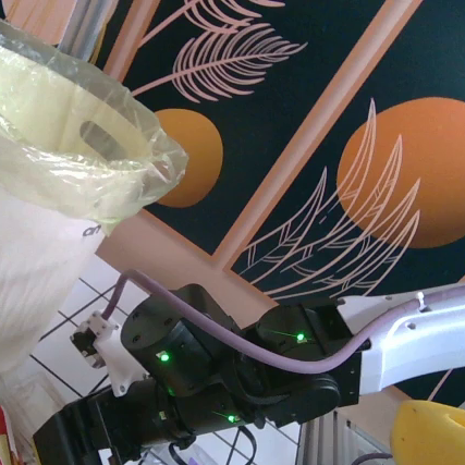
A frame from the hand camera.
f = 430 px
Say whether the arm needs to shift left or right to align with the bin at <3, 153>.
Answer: left
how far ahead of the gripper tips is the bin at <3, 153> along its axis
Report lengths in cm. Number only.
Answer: 23.7
